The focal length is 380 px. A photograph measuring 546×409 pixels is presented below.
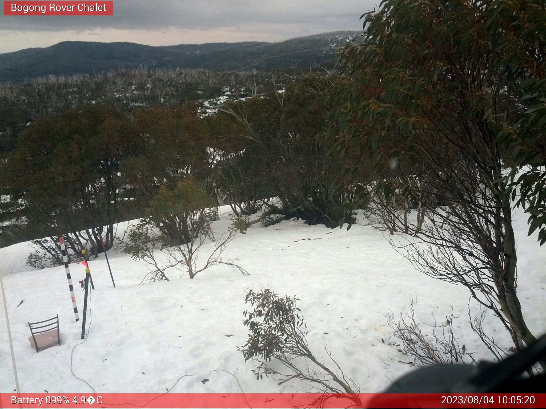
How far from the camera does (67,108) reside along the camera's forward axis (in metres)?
19.0

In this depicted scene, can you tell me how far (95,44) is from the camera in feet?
35.4

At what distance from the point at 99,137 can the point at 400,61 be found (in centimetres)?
1129

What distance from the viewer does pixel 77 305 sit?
489 cm

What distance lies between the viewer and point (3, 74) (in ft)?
19.7

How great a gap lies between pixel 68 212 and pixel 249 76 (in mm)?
27924

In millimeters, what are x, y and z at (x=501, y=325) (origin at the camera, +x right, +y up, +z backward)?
(2428, -1288, -4070)

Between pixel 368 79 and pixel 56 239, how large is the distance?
12.8 metres

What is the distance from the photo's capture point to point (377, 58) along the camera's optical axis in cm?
272

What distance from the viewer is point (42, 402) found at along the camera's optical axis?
2846 millimetres

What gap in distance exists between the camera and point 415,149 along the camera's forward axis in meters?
2.60

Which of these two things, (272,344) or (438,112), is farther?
(272,344)

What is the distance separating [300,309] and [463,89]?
3339 mm

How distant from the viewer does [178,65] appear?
88.9ft

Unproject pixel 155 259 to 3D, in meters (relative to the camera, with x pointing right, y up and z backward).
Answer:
(-2.64, -1.23, -8.59)

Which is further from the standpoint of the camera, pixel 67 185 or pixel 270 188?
pixel 270 188

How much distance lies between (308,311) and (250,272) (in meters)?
2.24

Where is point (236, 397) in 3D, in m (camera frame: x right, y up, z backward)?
(-0.29, -1.52, -3.01)

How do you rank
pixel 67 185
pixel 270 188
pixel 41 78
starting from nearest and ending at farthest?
pixel 67 185 < pixel 270 188 < pixel 41 78

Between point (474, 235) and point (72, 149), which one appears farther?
point (72, 149)

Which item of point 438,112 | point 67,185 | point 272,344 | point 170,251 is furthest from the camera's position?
point 67,185

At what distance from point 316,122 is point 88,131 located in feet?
23.4

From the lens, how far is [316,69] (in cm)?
1574
